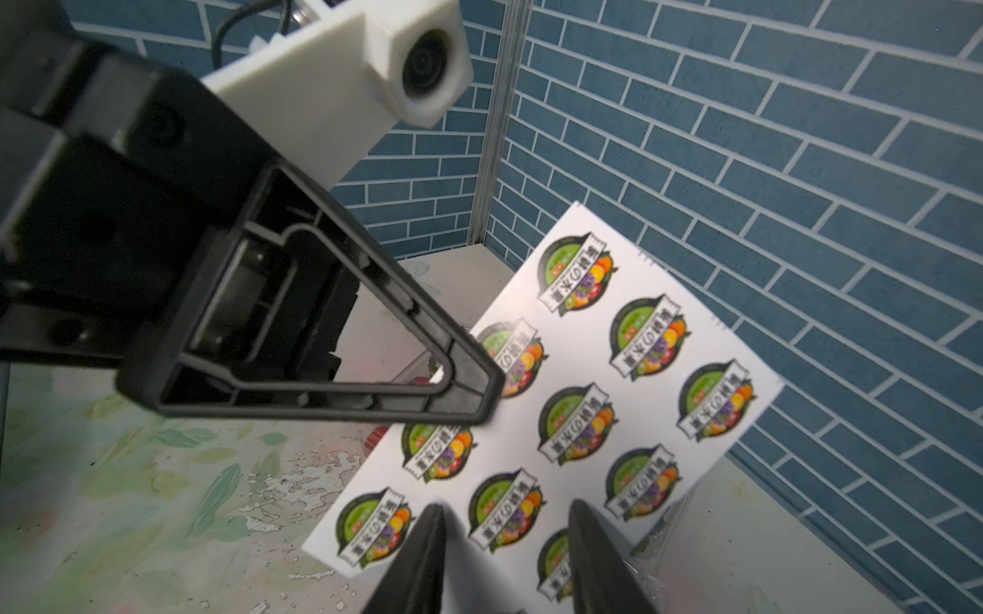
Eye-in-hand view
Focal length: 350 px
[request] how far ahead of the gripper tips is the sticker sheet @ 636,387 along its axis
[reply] 1.8 cm
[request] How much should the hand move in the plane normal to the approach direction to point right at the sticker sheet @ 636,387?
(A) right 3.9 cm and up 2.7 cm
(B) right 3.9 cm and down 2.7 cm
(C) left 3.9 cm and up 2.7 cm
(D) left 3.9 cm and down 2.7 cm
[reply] A
